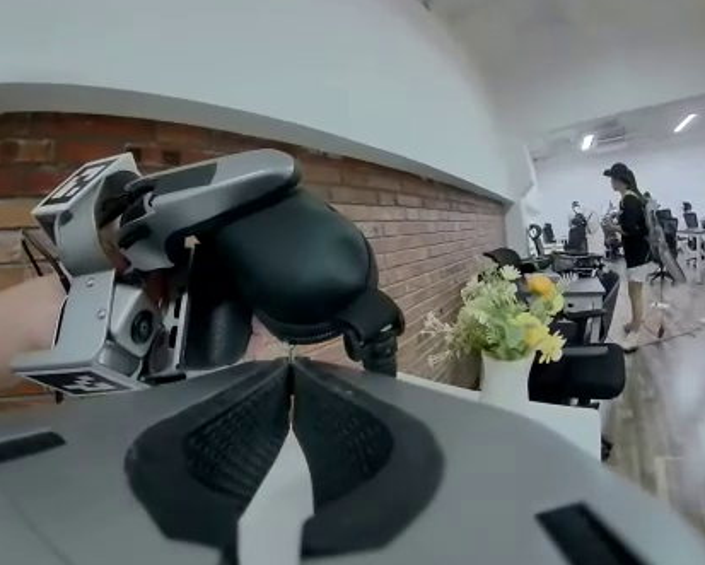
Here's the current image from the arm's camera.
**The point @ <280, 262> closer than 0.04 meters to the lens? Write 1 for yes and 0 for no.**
0

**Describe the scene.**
A gripper with dark textured fingers is in the foreground, with another gripper-like device and a dark rounded object beyond it. A brick wall runs along the left, and a white vase of flowers stands on the right. In the background is a bright office with desks, chairs and a person in a dark cap.

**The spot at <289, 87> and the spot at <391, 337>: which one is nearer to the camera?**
spot at <391, 337>

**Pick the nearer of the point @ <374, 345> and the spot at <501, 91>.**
point @ <374, 345>

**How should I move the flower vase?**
Grip the white vase gently around its body and keep it upright, without crushing the blooms.

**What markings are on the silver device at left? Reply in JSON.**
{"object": "silver device", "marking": "square black-and-white fiducial-style patterns"}

